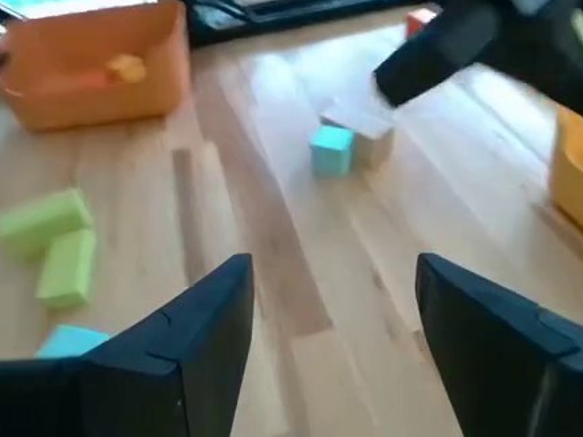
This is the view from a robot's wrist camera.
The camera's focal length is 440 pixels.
Suppose the light green bar block at column 69, row 263 gets nudged to the left in the picture; would it end up more centred? Return JSON.
Answer: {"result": "no"}
Suppose the teal block at column 331, row 142 gets packed so it sits right over the light green bar block at column 69, row 263. In the photo, does the teal block at column 331, row 142 move right or left? Return JSON.
Answer: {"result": "left"}
In top-left-origin pixel coordinates, is the y of the light green bar block at column 69, row 263 minus the y of the teal block at column 331, row 142 negative or positive? Return JSON.
Answer: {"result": "positive"}
